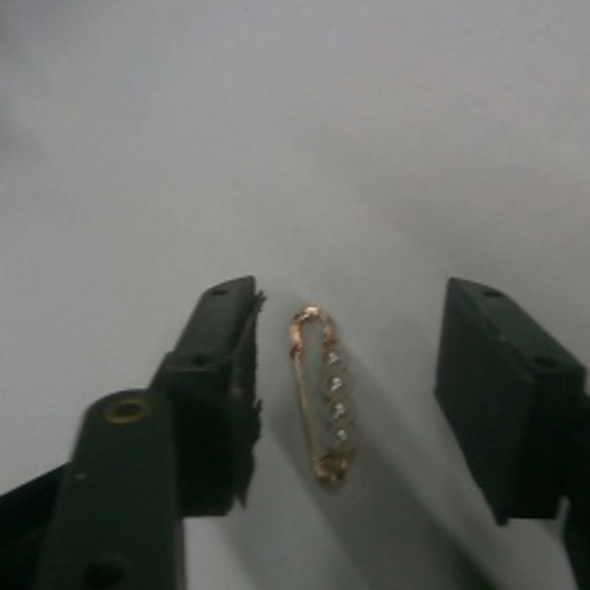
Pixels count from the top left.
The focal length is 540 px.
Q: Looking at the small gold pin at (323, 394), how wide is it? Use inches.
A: 0.5 in.
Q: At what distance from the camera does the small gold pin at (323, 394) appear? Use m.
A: 0.119 m.
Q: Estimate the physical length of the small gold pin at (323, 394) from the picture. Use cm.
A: 4.1 cm.
